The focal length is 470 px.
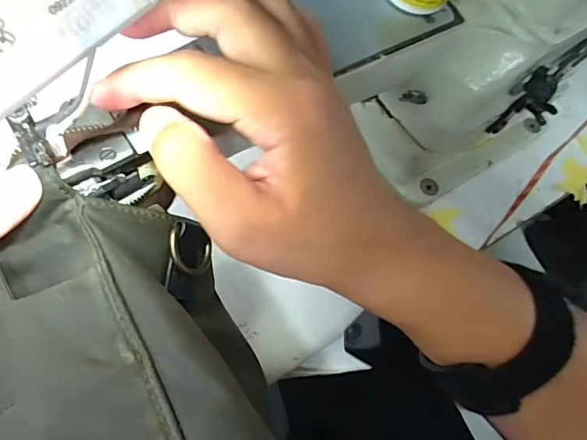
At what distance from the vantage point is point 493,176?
0.433 meters

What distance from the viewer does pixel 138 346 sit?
0.561ft

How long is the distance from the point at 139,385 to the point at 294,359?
0.167 m

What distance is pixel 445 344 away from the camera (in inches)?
8.85

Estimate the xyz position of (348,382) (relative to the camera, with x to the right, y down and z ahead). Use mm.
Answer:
(49, 152, 448)

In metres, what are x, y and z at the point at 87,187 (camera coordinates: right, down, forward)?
(-0.094, -0.015, 0.201)

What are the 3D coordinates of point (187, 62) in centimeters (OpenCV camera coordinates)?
(-4.0, -5.8, 17.2)

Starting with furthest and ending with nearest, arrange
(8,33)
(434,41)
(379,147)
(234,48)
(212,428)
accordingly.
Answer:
(379,147) > (434,41) > (234,48) > (212,428) > (8,33)

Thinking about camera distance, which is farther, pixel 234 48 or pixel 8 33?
pixel 234 48

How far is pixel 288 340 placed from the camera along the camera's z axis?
1.051ft

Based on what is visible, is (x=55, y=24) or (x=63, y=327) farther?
(x=63, y=327)

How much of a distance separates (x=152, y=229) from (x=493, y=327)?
0.157m

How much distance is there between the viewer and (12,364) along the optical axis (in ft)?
0.533

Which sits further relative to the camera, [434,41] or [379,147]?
[379,147]

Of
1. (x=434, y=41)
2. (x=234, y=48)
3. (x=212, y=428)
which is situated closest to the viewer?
(x=212, y=428)

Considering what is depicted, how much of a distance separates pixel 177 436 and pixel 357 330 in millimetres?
156

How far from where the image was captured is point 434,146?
35.4cm

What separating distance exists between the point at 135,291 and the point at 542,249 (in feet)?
1.980

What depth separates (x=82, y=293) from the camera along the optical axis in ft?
0.577

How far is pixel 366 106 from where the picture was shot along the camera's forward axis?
37.6 cm

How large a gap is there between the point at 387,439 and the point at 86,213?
1.152ft

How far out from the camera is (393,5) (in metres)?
0.270

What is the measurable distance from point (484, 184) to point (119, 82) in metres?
0.340
